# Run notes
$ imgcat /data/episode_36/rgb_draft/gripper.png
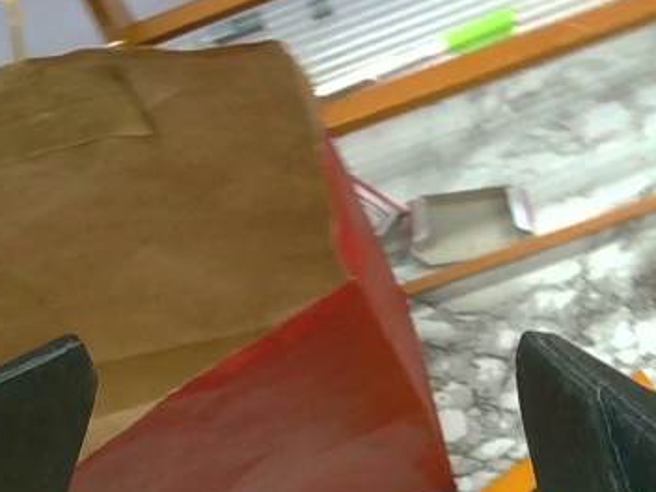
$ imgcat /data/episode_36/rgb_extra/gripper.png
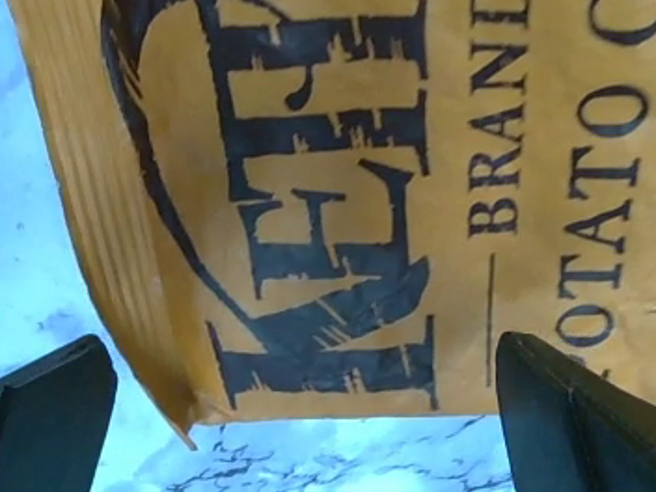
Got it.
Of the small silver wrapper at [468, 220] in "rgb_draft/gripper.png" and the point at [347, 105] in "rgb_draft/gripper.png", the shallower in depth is the point at [347, 105] in "rgb_draft/gripper.png".
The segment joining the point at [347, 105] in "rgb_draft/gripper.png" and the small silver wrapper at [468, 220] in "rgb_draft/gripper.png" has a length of 16 centimetres.
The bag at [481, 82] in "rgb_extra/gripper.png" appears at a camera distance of 13 centimetres.
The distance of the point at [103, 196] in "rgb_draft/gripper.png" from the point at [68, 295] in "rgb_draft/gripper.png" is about 9 centimetres.
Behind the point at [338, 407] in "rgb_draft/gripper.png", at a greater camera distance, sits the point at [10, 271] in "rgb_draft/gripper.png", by 14 centimetres.
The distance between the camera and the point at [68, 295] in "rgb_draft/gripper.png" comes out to 44 centimetres.
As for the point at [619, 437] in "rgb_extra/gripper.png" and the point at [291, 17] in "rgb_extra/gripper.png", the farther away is the point at [291, 17] in "rgb_extra/gripper.png".
